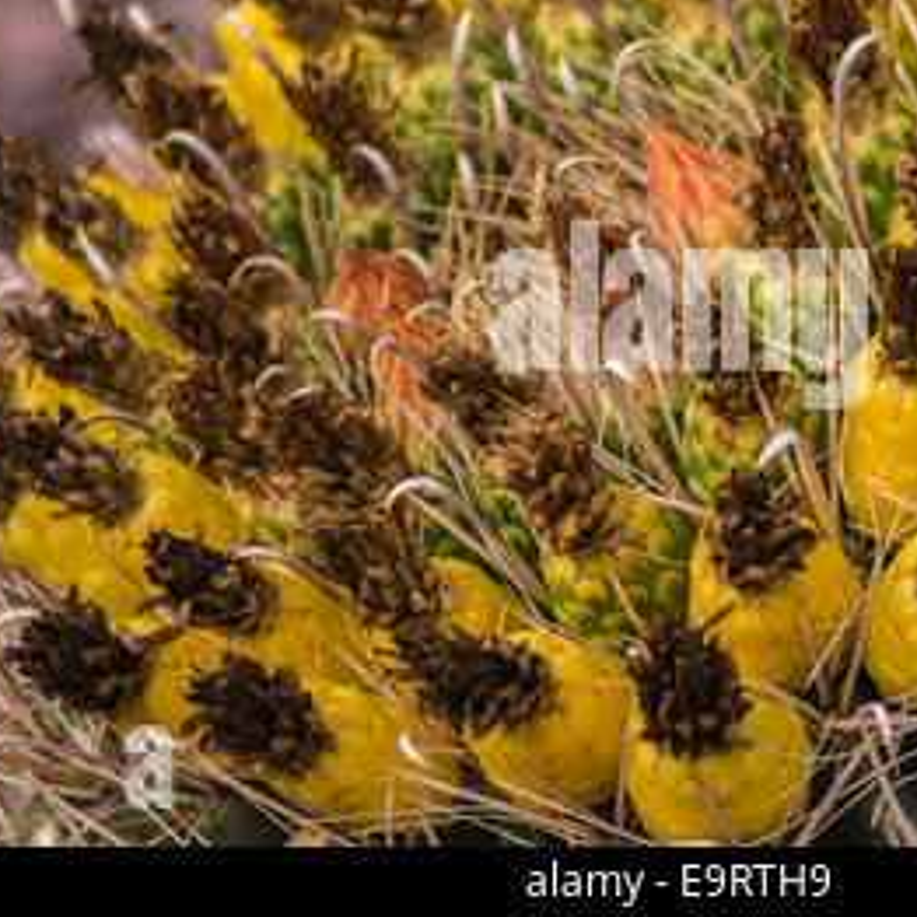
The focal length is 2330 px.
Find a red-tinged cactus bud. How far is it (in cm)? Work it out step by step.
Position in the image: (386, 320)
Opposite edges: (369, 250), (411, 435)
Span in the image = √((411 - 369)² + (435 - 250)²) = 190 px
True span ≈ 3.7 cm
Distance = focal length · true span / span in the image = 2330 · 3.7 / 190 = 45.4 cm
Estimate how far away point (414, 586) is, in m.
0.407
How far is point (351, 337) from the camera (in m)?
0.459
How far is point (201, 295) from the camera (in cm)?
45.2
